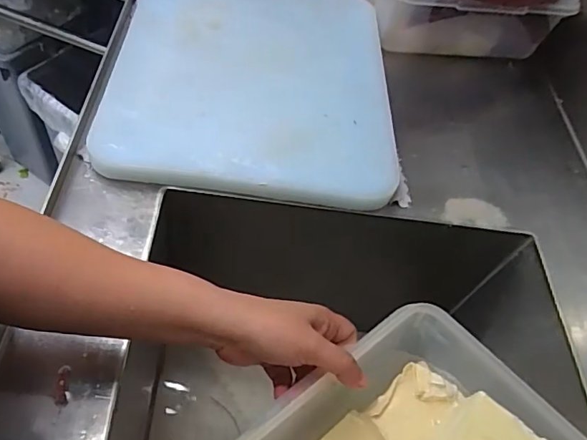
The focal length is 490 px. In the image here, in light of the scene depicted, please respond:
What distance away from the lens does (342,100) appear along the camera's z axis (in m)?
0.60

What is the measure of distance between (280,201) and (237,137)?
87 millimetres

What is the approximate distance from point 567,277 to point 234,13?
0.53 meters

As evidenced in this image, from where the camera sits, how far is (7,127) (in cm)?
138.7

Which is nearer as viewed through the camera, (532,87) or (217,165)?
(217,165)

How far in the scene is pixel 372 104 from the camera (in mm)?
616

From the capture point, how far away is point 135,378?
647 millimetres

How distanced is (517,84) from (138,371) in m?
0.69

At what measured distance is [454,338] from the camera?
16.53 inches

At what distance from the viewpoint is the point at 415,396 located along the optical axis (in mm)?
411

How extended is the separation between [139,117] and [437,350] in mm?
388

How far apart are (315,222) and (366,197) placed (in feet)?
0.33

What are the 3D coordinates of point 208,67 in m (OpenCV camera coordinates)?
(-0.107, -0.191, 0.591)

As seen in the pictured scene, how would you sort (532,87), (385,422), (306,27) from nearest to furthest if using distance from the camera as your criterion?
(385,422)
(306,27)
(532,87)

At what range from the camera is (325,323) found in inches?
14.51

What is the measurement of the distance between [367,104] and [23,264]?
447 mm

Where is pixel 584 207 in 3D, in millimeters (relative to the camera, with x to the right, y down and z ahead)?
(333, -16, 618)

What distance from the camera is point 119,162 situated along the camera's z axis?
506 millimetres

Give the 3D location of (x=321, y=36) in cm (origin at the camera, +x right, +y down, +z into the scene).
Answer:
(3.4, -25.0, 66.3)

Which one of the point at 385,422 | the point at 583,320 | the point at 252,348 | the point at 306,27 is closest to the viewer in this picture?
the point at 252,348

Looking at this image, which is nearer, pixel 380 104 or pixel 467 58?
pixel 380 104

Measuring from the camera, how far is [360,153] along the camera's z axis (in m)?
0.56

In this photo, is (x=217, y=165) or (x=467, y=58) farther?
(x=467, y=58)
